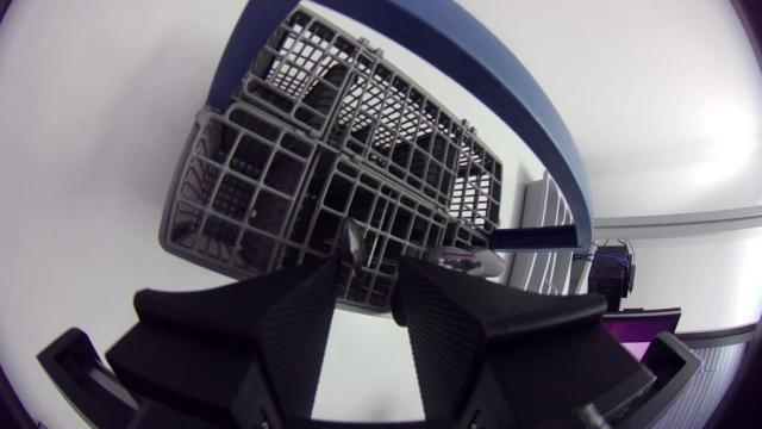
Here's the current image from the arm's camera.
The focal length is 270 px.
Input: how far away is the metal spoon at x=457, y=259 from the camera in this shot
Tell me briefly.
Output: Measured from the camera, the metal spoon at x=457, y=259 is 153 mm away.
